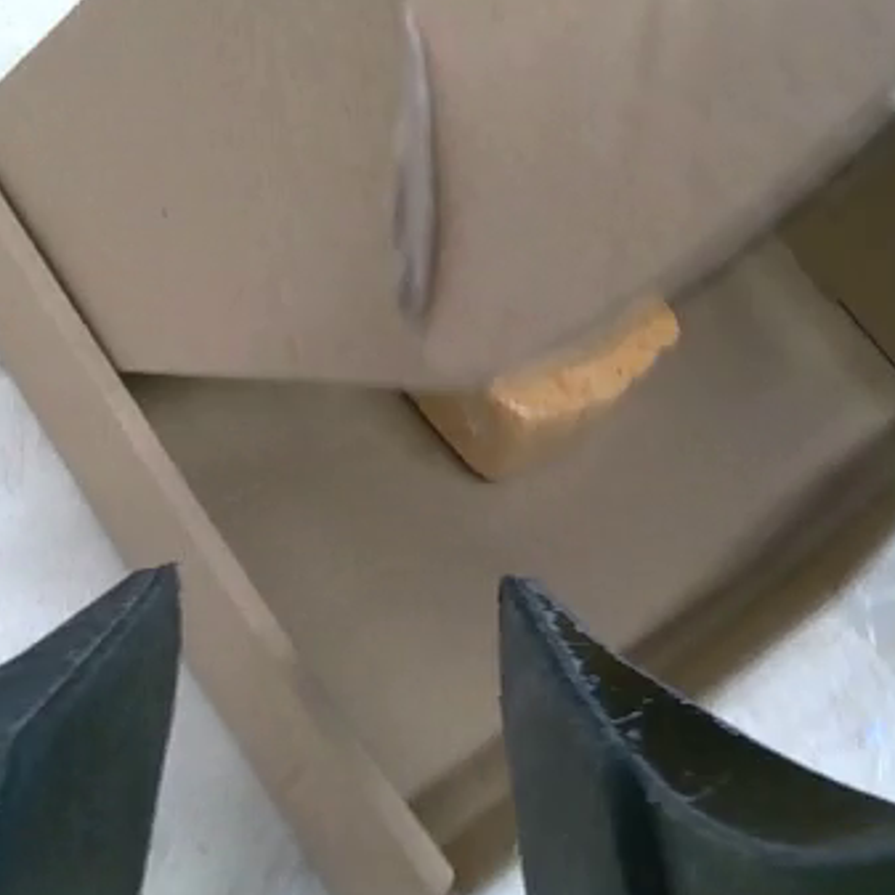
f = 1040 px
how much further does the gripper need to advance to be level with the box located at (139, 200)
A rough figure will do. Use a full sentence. Along the tool axis, the box sits beyond the tool tip by 71 mm.
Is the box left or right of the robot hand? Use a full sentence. From the hand's current position, the box is to the left.
